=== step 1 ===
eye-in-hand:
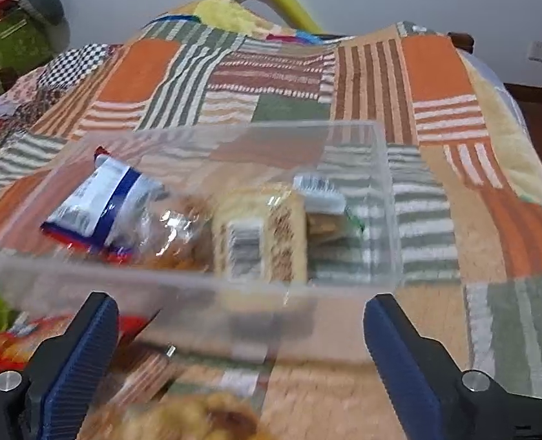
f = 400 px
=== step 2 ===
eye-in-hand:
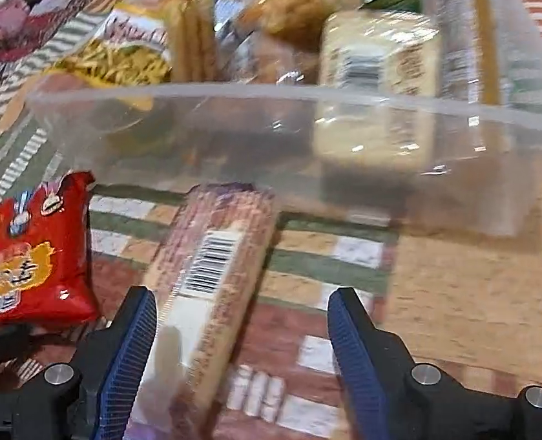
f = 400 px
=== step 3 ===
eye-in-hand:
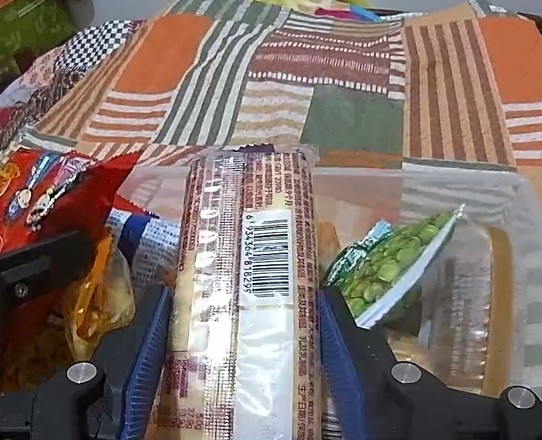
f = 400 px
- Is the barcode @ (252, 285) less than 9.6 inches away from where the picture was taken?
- yep
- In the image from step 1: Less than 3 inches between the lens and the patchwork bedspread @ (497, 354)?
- nope
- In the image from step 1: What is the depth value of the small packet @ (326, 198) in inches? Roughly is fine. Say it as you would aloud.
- nine inches
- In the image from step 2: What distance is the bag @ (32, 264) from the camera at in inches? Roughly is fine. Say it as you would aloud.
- seven inches
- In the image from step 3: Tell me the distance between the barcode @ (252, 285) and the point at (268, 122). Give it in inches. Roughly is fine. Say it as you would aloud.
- fourteen inches
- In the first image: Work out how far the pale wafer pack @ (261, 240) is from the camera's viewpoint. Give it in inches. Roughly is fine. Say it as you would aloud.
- nine inches
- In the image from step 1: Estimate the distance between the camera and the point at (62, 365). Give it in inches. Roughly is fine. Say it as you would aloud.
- three inches
